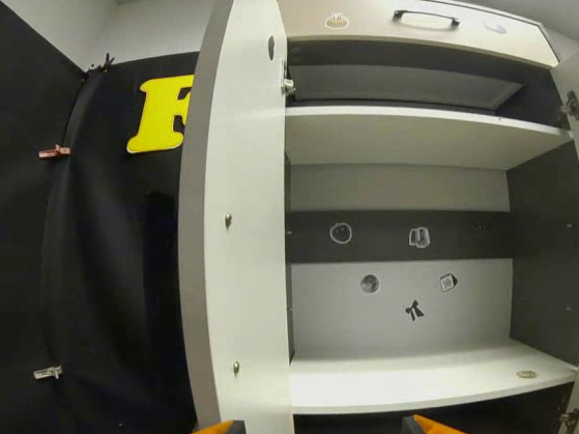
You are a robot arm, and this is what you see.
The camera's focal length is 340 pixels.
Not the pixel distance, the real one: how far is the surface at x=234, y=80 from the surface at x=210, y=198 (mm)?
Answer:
Just about 105 mm.
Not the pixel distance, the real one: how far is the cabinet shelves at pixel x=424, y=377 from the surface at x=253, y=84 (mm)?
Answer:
Just about 510 mm.
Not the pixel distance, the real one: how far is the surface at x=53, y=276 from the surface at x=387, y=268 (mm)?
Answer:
Just about 914 mm.
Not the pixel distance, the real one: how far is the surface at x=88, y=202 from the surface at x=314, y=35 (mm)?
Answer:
Just about 804 mm.
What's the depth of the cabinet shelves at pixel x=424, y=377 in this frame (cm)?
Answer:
The depth is 43.3 cm.
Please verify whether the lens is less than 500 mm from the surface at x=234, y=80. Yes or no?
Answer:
Yes
